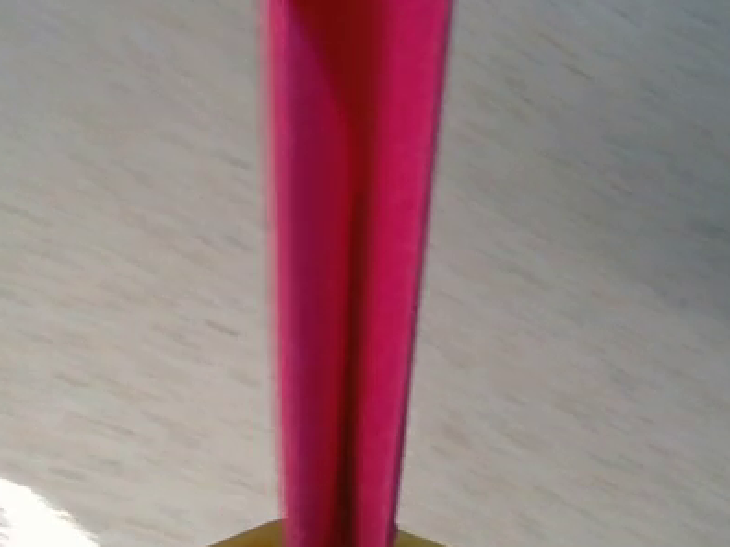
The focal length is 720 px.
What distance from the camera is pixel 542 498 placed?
0.282 metres

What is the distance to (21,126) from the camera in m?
0.329

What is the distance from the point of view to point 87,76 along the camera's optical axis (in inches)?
13.03

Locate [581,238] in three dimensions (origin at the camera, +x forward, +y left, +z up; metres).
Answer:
(0.299, -0.087, 0.014)

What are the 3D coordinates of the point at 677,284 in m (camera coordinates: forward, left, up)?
(0.293, -0.123, -0.005)

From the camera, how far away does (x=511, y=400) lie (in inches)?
11.39

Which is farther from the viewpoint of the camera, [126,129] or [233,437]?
[126,129]

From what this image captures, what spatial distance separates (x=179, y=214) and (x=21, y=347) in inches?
3.62

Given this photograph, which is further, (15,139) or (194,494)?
(15,139)

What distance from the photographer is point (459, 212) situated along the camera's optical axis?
0.305 meters

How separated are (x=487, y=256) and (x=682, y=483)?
11.3 cm

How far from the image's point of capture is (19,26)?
1.112 ft

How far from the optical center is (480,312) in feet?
0.974

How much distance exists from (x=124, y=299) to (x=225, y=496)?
0.313ft

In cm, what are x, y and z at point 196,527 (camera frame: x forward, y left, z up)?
(28.9, 6.9, -10.4)

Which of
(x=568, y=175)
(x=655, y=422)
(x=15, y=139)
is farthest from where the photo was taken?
(x=15, y=139)

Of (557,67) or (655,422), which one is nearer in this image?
(655,422)

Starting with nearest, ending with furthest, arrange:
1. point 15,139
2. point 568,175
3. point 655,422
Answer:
point 655,422 < point 568,175 < point 15,139

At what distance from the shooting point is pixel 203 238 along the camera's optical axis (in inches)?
12.27

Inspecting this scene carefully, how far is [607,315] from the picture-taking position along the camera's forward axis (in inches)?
11.52

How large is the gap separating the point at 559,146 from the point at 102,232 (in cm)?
20.1

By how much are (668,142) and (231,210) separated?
184 millimetres

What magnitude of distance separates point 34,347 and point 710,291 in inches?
11.14
